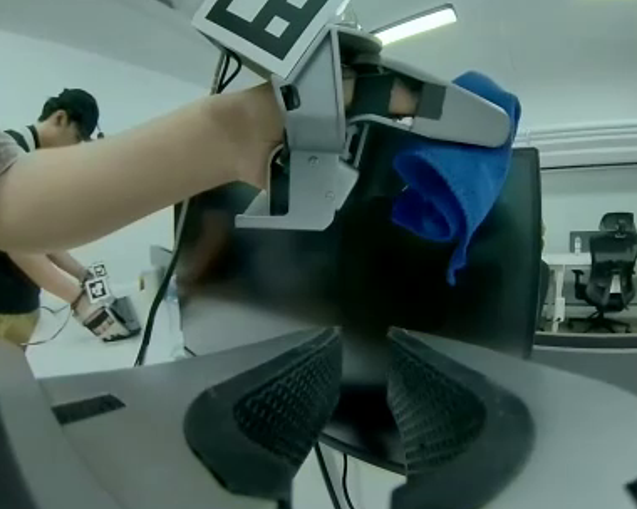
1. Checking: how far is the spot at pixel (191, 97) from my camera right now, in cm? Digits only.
215.4
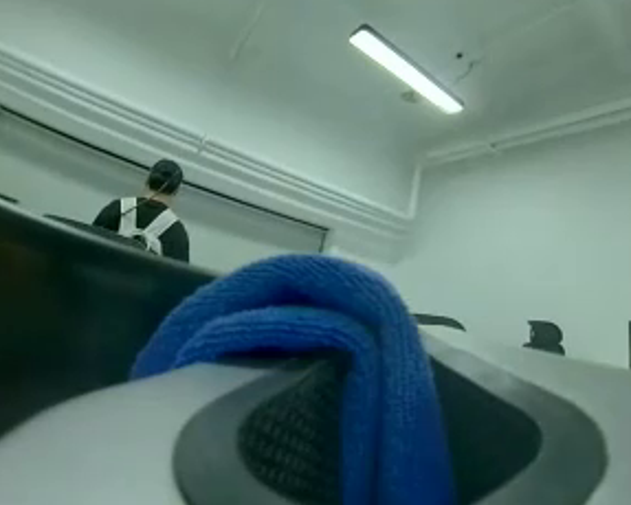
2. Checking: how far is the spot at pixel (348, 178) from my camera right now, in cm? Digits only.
373.4
